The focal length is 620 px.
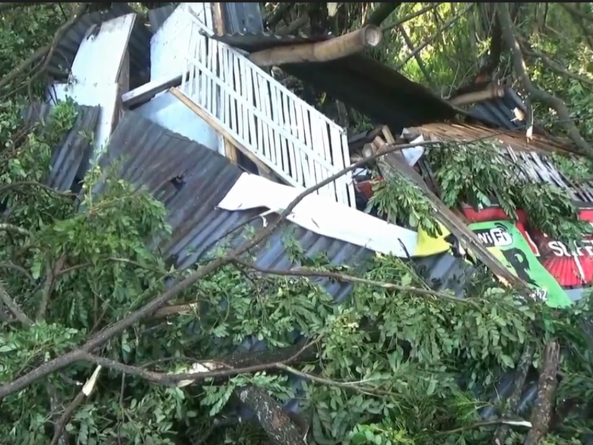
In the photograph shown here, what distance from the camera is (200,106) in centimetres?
400

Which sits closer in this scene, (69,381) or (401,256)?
(69,381)

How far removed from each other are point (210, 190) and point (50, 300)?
1174 millimetres

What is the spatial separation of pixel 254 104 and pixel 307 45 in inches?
19.9

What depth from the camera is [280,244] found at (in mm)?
3495

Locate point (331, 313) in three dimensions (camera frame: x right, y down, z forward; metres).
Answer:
(0.17, 0.43, 2.98)

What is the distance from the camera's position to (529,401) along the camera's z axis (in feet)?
9.51

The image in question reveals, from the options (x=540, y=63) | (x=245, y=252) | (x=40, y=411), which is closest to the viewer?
(x=40, y=411)

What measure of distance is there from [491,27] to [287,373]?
2126 mm

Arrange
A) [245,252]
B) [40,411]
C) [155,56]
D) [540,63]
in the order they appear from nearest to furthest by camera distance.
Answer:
[40,411]
[245,252]
[540,63]
[155,56]

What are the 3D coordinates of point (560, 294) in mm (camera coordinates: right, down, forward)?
(1504, 411, 3598)

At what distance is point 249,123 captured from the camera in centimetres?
391

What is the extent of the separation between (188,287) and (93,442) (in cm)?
76

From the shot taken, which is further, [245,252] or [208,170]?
[208,170]

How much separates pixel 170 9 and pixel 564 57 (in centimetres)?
283

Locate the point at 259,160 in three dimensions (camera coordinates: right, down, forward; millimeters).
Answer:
(-231, -381, 3848)

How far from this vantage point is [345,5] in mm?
3745

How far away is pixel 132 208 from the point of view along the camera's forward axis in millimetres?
2983

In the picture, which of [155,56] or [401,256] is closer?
[401,256]

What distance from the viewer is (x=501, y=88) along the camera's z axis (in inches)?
197

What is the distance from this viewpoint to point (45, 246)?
287 centimetres

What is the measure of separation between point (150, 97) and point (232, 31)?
79 cm

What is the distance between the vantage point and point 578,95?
3.40 meters
